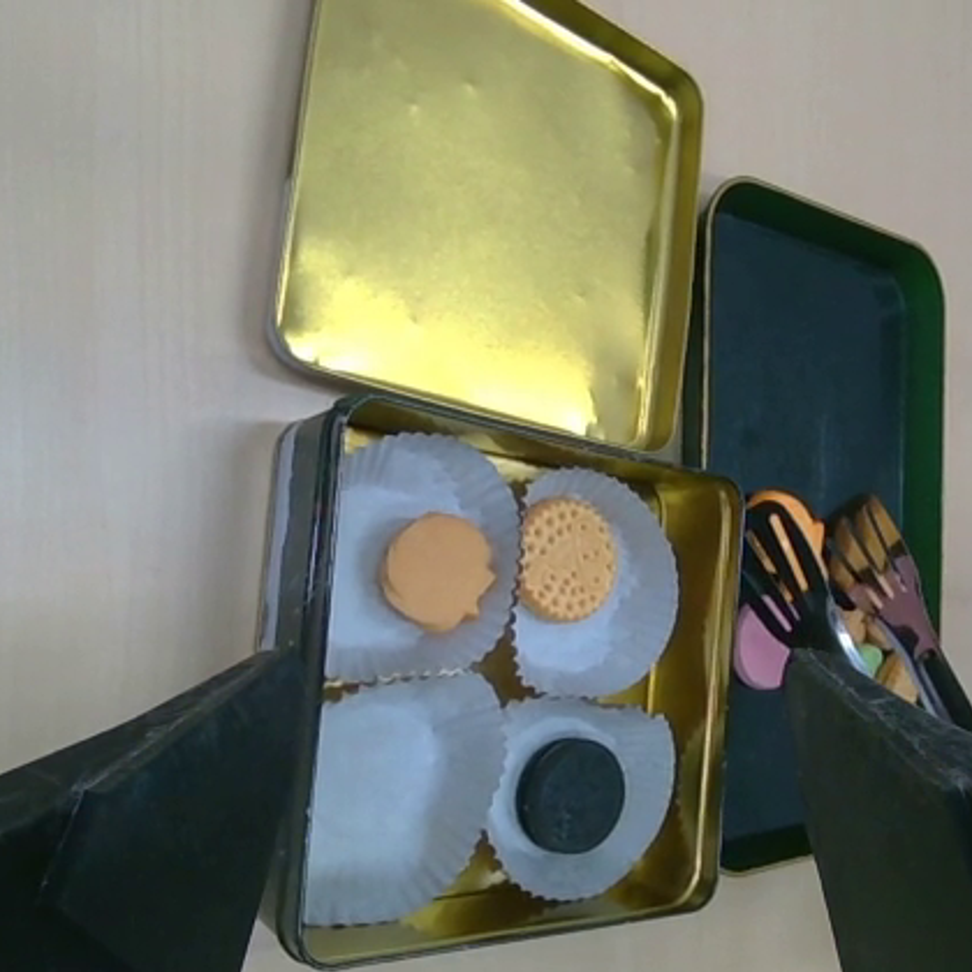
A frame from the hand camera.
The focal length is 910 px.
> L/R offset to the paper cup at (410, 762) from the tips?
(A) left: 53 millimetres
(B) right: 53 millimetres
(A) left: 53 millimetres
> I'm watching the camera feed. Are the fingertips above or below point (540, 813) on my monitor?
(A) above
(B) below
(A) above
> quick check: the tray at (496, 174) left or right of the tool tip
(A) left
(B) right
(A) left
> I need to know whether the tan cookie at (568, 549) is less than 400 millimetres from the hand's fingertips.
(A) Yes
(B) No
(A) Yes
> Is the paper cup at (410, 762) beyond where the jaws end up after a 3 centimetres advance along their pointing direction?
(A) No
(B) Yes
(B) Yes
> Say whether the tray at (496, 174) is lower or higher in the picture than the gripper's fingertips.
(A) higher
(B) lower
(A) higher
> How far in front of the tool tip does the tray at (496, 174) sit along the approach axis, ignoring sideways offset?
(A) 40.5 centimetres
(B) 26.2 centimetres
(B) 26.2 centimetres
